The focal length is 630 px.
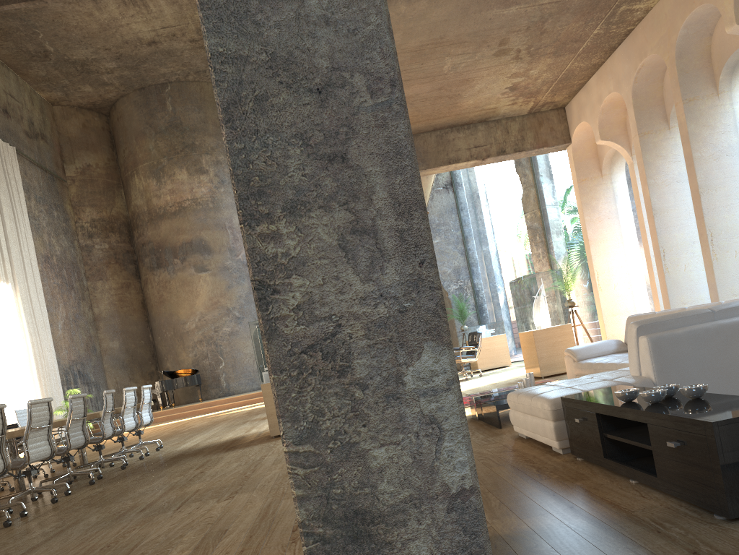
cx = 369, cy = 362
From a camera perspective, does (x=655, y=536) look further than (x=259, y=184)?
Yes

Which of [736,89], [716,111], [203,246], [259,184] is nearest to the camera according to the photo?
[259,184]

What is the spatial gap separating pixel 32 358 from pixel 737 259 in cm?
1650

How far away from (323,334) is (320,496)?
0.39m

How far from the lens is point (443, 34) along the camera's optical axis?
251 inches

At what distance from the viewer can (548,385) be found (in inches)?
183

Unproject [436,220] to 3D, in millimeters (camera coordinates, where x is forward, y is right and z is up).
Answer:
(15725, 1673, 3531)

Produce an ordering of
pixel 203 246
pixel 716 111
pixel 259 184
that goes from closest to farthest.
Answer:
pixel 259 184
pixel 716 111
pixel 203 246

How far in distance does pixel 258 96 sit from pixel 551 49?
6.84 meters

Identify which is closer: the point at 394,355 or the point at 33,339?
the point at 394,355

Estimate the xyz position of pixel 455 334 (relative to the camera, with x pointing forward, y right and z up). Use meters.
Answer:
(15.96, 2.15, 0.71)

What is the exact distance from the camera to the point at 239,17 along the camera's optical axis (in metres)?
1.50

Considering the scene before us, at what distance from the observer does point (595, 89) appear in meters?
8.27

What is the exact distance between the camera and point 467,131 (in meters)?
9.26

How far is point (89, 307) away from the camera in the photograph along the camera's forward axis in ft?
72.9

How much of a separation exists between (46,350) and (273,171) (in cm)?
1865

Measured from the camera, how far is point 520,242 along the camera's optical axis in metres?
31.8

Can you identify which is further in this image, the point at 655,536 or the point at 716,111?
the point at 716,111

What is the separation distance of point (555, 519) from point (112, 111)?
25.0 m

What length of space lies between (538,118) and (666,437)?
7.86m

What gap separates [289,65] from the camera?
150cm

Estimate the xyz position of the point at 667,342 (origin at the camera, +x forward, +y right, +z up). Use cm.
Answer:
(393, 185, 13)

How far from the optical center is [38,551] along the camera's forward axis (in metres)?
4.07
